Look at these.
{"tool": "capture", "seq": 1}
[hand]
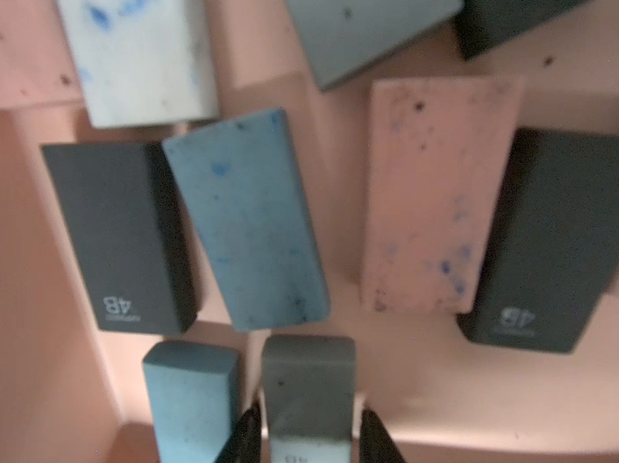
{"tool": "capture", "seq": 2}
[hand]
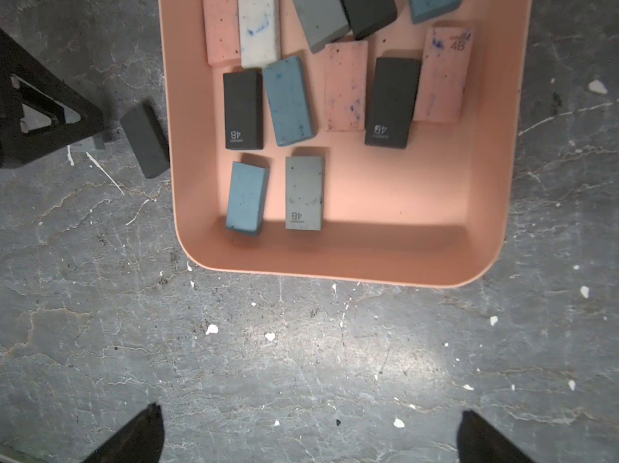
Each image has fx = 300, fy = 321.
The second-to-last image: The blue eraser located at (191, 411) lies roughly 0.04 meters from the fingertips.
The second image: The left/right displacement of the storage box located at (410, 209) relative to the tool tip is 0.06 meters right.
